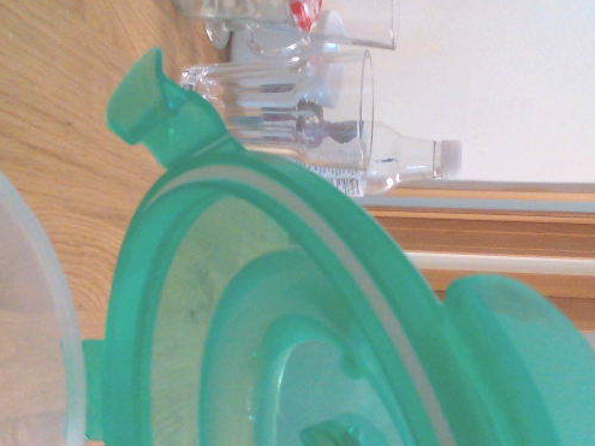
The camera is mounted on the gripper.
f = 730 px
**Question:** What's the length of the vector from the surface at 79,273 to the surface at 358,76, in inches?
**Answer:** Somewhere around 10.2 in.

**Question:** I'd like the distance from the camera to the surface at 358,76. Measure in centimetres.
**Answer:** It's roughly 54.7 cm from the lens.

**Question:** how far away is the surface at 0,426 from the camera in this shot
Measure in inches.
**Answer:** 13.3 in, roughly.

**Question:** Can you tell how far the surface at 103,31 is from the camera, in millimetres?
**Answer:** 418 mm or so.

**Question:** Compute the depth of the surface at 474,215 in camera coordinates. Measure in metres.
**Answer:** Maybe 2.176 m.

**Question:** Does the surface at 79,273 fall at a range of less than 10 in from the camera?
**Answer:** No

